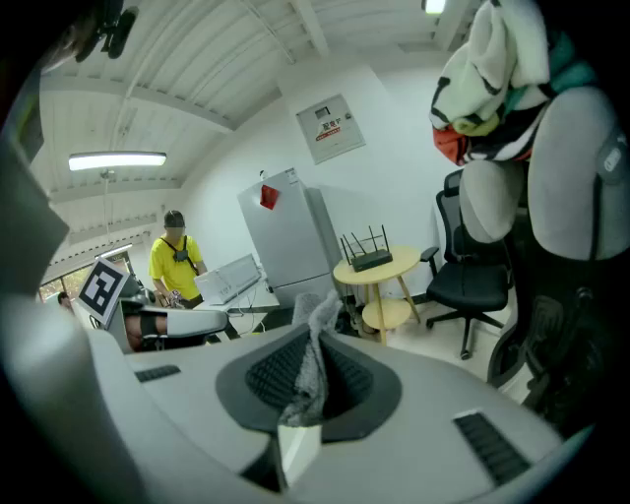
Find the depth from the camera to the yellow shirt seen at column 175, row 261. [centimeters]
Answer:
Relative to the camera, the yellow shirt seen at column 175, row 261 sits at a depth of 117.1cm.
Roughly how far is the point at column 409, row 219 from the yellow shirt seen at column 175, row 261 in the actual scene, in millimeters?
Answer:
A straight line from the point at column 409, row 219 to the yellow shirt seen at column 175, row 261 would be 2267mm long.
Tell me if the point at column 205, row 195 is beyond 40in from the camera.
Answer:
Yes
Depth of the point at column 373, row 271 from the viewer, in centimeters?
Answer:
The point at column 373, row 271 is at a depth of 83.2cm.
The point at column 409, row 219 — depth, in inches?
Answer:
From the viewpoint of this photo, the point at column 409, row 219 is 45.8in away.
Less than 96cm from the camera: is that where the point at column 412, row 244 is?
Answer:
No
